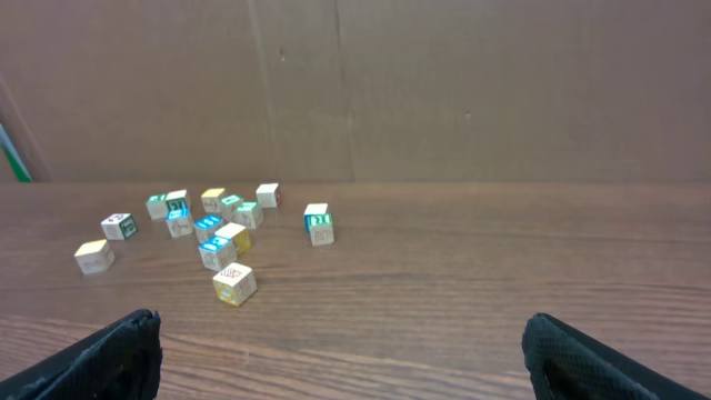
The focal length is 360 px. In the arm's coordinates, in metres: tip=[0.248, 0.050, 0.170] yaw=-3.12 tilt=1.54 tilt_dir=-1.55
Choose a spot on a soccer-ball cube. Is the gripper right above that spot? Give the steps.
Soccer-ball cube: at (233, 281)
Spot straight below the gripper: below the picture
Error right in the picture ≈ -0.141 m
Error up in the picture ≈ 0.227 m
Picture right, in the arm's axes = (cos(yaw), sin(yaw)) = (cos(-3.12), sin(-3.12)) = (-1.000, -0.022)
Picture up, in the arm's axes = (-sin(yaw), cos(yaw)) = (0.022, -1.000)
Move = error right * picture right + error up * picture up = -0.141 * (-1.000, -0.022) + 0.227 * (0.022, -1.000) = (0.146, -0.224) m
Goal = tip + move = (0.248, 0.050) + (0.146, -0.224) = (0.394, -0.174) m
Length of the move = sqrt(0.146^2 + (-0.224)^2) = 0.267 m
Lined up (within 0.02 m)? 0.267 >= 0.02, so no
